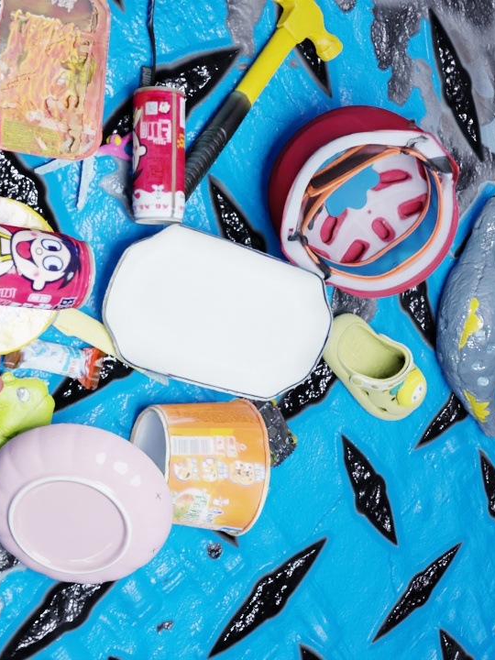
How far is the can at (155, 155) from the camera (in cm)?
85.9
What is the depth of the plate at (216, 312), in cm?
91.7
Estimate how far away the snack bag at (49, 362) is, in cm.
86.3
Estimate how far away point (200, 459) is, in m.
0.855
